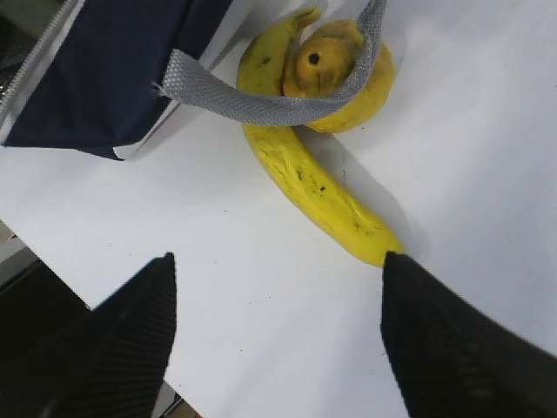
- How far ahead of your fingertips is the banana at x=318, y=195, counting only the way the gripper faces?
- about 0.164 m
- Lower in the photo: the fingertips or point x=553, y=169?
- the fingertips
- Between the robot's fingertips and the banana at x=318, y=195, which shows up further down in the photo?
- the robot's fingertips
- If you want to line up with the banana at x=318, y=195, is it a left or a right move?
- right
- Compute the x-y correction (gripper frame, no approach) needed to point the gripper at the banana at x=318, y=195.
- 0.032 m to the right / 0.049 m down
